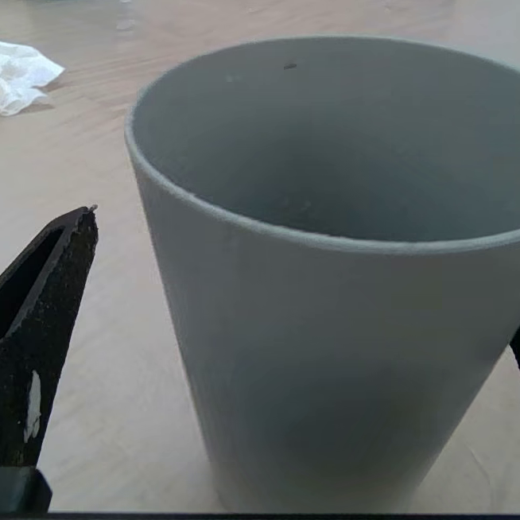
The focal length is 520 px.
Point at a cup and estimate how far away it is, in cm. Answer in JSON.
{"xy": [365, 271], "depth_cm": 5.8}
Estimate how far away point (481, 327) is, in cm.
7.2
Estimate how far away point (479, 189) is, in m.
0.104
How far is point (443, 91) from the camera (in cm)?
10.3
